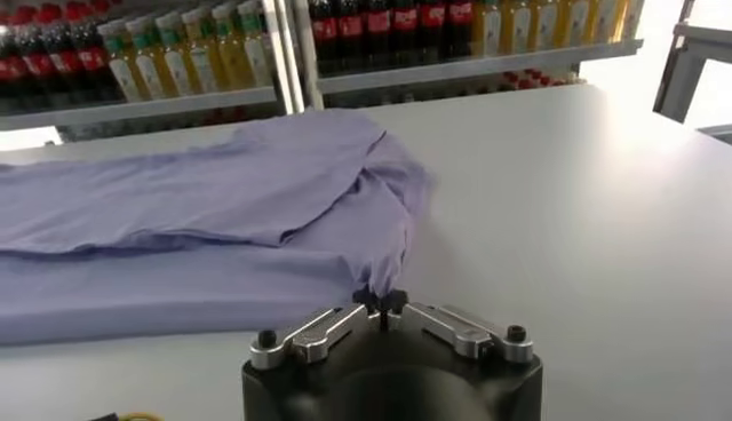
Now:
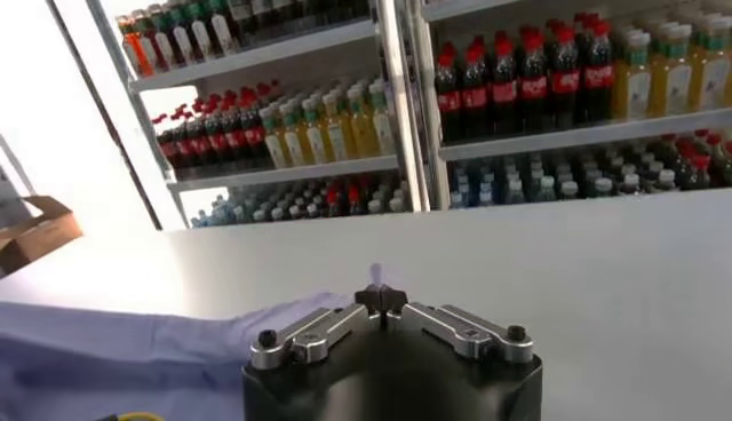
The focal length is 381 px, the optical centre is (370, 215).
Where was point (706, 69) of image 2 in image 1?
[540, 13]
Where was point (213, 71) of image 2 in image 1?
out of view
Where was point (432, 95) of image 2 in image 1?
[307, 22]
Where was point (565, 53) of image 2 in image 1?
out of view
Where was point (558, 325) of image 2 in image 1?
[445, 179]
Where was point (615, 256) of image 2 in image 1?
[486, 132]
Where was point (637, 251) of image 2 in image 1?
[503, 127]
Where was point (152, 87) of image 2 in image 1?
out of view
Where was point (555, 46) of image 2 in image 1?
out of view
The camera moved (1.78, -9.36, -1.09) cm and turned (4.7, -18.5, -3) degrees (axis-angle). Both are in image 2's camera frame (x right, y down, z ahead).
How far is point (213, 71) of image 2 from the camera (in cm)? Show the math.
In image 1: out of view, so can't triangulate
Depth by eye ≈ 114.1 cm
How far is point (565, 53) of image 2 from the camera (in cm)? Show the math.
In image 1: out of view, so can't triangulate
Depth by eye ≈ 88.4 cm
